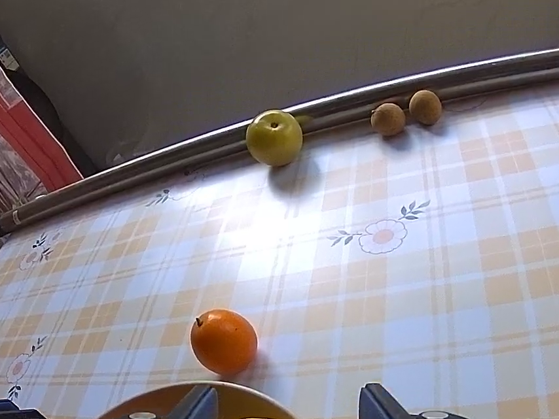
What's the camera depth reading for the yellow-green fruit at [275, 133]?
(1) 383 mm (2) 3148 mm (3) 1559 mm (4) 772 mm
1
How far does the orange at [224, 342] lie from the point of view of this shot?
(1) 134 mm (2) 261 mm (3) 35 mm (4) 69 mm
2
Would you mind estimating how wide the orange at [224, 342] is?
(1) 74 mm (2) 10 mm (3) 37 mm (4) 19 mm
3
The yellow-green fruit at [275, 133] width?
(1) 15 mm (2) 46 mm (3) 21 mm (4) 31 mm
2
